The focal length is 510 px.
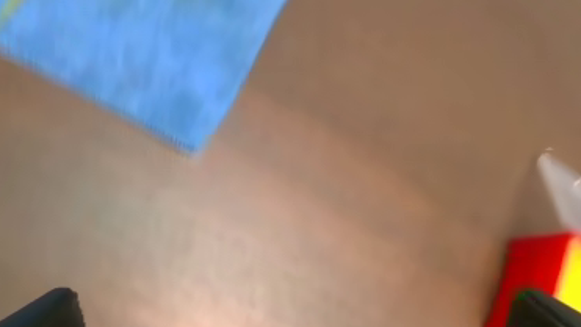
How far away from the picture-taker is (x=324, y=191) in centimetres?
36.5

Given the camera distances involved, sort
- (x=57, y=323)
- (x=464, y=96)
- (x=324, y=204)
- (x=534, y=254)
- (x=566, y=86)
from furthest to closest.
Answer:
(x=566, y=86), (x=464, y=96), (x=534, y=254), (x=324, y=204), (x=57, y=323)

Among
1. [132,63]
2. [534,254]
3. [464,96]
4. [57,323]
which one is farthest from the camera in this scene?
[464,96]

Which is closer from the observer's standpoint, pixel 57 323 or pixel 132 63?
pixel 57 323

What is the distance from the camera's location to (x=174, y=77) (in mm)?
337

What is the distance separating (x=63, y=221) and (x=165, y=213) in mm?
59

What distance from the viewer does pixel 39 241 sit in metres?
0.293

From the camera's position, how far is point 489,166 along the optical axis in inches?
16.69

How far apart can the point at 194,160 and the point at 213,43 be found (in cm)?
8.4

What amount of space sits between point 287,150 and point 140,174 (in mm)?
102

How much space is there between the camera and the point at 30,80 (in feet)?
1.001

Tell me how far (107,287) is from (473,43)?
35.3cm

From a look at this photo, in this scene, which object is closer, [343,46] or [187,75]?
[187,75]

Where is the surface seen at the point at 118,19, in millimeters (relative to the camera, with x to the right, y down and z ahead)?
(-114, -95, 329)

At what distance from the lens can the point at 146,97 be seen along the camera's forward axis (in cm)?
32.8

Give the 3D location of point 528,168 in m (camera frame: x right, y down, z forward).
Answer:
(0.204, 0.004, 0.439)

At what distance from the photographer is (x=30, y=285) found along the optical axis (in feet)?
0.945

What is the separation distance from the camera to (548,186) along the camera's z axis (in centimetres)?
44.3

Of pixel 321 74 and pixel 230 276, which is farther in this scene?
pixel 321 74

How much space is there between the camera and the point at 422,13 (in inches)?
16.89

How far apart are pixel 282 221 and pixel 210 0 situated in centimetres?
16.4

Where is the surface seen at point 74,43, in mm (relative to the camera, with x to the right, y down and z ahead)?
(-137, -77, 316)

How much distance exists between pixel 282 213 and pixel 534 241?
198 mm
